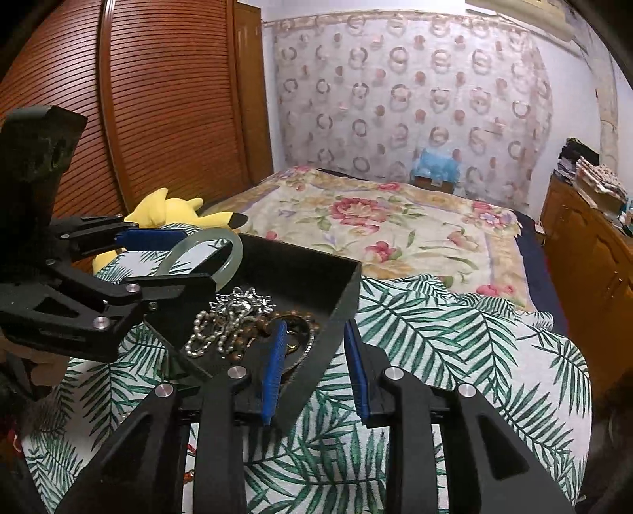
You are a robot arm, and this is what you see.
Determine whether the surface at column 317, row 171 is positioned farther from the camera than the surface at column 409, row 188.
Yes.
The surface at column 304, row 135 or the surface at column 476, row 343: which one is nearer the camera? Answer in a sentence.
The surface at column 476, row 343 sits closer.
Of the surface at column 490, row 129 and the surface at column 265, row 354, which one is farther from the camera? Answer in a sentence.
The surface at column 490, row 129 is further away.
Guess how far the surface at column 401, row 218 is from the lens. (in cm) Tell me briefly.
Roughly 95.7 centimetres from the viewpoint.
